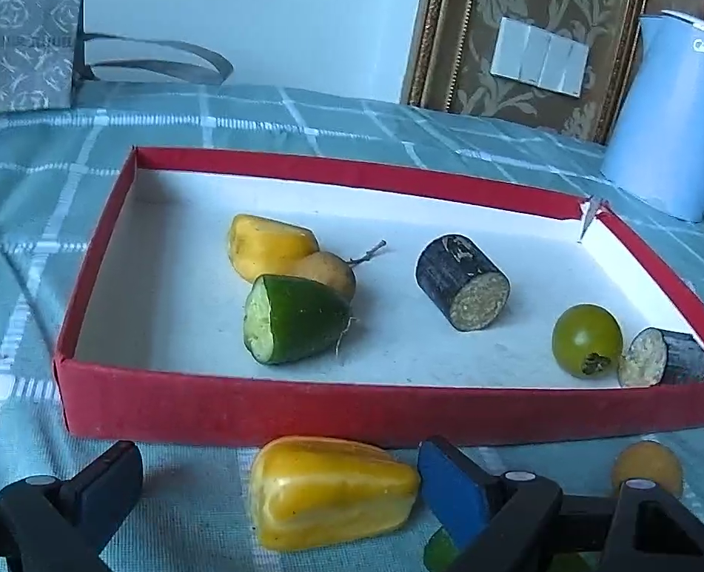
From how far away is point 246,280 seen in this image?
25.2cm

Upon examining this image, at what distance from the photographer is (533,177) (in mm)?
516

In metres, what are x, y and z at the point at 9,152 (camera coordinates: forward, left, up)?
(0.333, 0.240, 0.100)

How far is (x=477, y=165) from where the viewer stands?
503mm

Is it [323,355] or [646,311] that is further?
[646,311]

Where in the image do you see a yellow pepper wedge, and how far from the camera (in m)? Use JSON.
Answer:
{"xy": [332, 491], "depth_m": 0.139}

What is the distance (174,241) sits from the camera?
0.886ft

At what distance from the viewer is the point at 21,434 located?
0.499 ft

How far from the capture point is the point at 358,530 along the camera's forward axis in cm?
14.5

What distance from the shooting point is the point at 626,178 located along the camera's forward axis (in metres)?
0.589

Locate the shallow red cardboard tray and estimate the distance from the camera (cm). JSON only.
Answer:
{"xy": [391, 410], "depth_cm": 17.1}

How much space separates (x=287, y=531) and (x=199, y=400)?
4.6 cm

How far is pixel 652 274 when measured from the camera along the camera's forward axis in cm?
31.8

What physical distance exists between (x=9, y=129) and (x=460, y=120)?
1.651 ft

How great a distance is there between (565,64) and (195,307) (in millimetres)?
766

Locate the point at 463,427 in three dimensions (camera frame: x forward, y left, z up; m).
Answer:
(0.185, -0.039, -0.048)

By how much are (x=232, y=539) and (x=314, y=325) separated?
84 millimetres

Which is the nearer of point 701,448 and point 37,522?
point 37,522

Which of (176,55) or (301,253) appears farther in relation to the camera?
(176,55)
